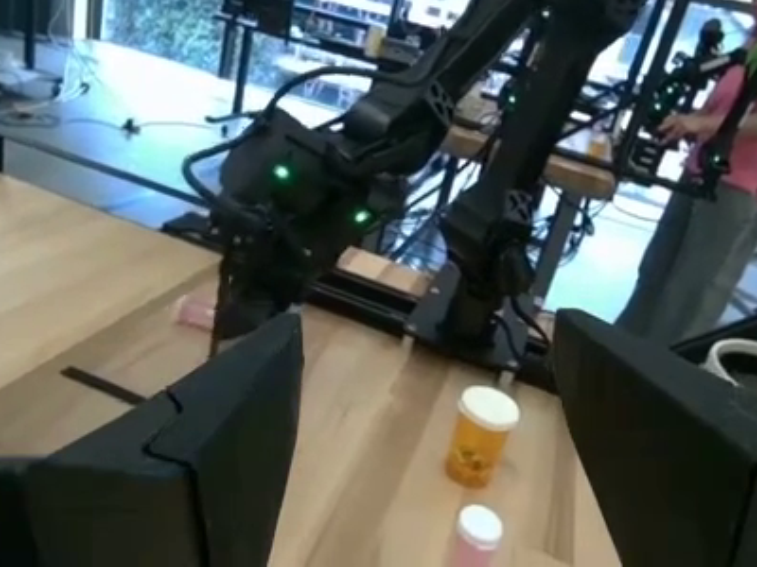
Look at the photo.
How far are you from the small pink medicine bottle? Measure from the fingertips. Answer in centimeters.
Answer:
29.6 cm
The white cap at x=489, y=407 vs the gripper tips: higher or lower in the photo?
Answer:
lower
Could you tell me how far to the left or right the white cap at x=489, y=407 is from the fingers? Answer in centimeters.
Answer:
7.8 cm right
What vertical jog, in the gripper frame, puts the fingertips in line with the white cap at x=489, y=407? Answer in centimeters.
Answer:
22.8 cm down
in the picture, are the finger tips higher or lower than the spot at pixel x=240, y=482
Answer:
higher
